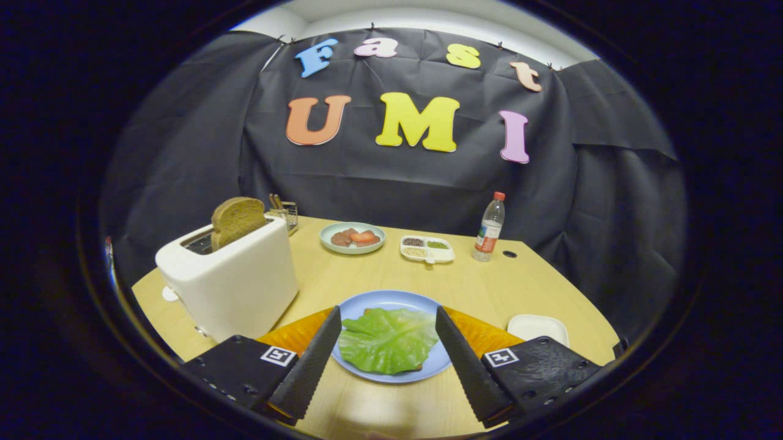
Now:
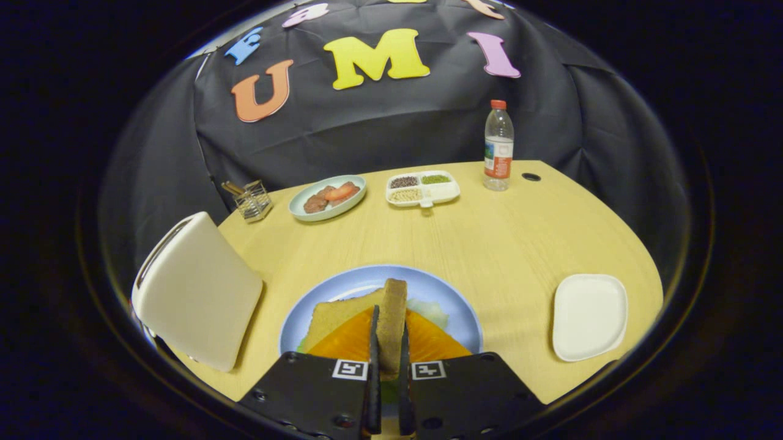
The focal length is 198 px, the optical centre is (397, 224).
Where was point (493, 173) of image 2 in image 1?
[481, 248]
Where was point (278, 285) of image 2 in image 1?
[309, 293]
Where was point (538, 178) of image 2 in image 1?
[515, 256]
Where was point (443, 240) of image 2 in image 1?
[438, 287]
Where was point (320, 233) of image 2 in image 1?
[346, 263]
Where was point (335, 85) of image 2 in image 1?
[377, 140]
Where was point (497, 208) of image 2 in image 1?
[478, 272]
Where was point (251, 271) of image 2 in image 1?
[294, 276]
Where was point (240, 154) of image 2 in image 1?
[274, 169]
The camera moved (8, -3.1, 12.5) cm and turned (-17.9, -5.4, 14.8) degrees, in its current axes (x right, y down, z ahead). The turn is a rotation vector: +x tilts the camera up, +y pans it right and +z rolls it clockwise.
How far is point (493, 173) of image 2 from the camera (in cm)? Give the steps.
Same point in image 1: (481, 248)
Lens distortion: too large to triangulate
Estimated depth ≈ 37.9 cm
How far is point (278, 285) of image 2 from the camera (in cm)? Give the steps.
Same point in image 1: (309, 293)
Lens distortion: too large to triangulate
Estimated depth ≈ 25.2 cm
